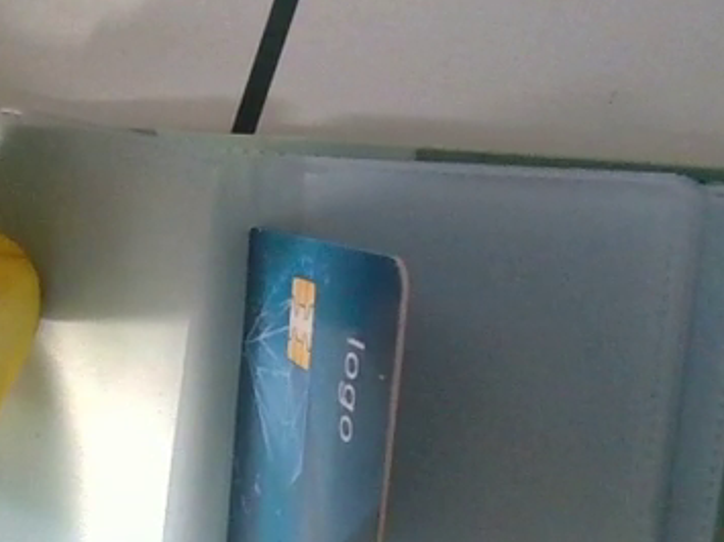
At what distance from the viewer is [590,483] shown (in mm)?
112

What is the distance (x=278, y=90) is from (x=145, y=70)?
0.023 meters

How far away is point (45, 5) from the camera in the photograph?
0.136 meters

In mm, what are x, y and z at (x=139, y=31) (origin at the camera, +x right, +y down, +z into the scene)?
(-36, -39, 133)

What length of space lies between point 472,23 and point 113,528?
0.326 ft

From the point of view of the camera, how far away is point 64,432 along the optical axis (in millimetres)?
135

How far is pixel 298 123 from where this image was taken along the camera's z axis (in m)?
0.128

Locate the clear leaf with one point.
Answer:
[84,455]

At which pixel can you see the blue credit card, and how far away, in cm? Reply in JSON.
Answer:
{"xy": [319, 426], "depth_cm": 9.8}

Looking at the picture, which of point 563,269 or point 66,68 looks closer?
point 563,269

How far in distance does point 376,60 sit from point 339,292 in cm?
4.4

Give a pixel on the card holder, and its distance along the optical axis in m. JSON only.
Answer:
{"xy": [584, 432], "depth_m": 0.112}

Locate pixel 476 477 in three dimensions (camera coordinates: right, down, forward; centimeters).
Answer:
(1.6, 3.0, 11.5)

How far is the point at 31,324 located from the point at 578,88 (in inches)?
3.64

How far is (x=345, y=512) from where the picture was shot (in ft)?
0.301

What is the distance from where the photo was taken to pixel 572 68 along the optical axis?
11.8 centimetres

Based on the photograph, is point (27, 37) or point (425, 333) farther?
point (27, 37)

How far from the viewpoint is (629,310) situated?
4.37 inches

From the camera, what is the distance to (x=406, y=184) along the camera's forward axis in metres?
0.118
